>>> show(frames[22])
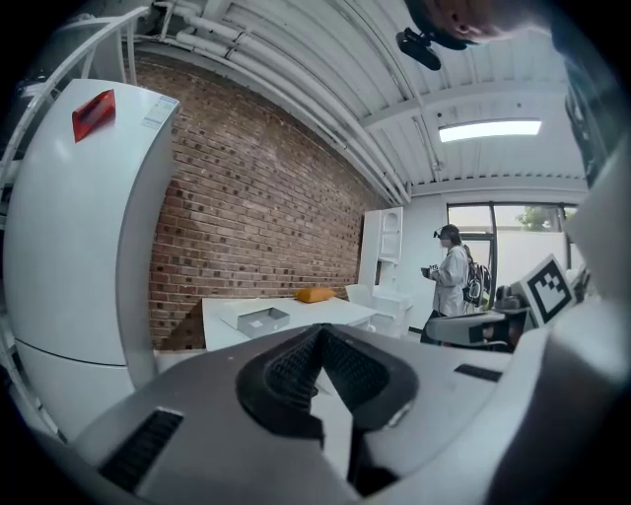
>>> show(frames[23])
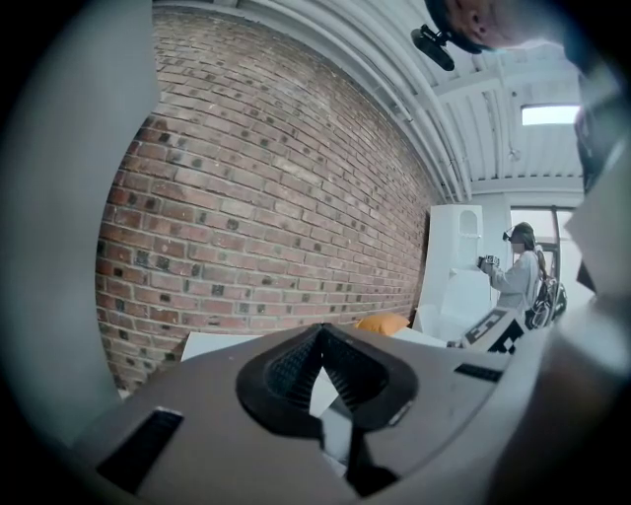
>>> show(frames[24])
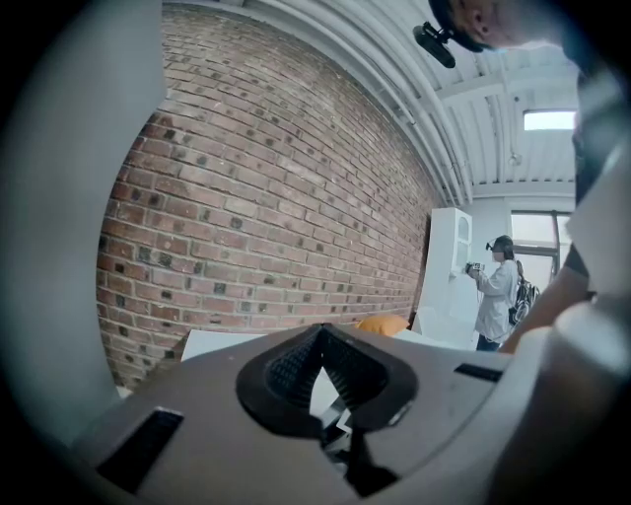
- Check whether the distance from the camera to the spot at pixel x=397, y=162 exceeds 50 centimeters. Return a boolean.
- True
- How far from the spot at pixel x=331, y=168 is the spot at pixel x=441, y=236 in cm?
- ~134.6 centimeters.
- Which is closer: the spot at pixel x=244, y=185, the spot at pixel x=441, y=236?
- The spot at pixel x=244, y=185.
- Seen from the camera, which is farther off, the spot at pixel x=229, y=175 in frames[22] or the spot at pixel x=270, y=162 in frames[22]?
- The spot at pixel x=270, y=162 in frames[22].
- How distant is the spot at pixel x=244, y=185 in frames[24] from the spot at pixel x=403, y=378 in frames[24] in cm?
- ~59.8 centimeters.
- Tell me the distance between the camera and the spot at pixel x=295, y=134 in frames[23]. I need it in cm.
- ~56.7 centimeters.
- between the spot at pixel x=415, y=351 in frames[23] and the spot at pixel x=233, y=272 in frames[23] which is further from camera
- The spot at pixel x=233, y=272 in frames[23].
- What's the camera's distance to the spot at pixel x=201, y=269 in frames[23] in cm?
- ~42.3 centimeters.
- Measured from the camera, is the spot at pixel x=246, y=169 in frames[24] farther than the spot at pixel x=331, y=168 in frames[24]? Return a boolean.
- False
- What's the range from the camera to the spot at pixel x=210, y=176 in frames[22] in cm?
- ~82.4 centimeters.
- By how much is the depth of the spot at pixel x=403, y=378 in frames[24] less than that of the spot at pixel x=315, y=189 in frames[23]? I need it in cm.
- 60.3 centimeters.
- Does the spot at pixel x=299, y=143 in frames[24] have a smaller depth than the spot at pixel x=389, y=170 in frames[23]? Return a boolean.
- True
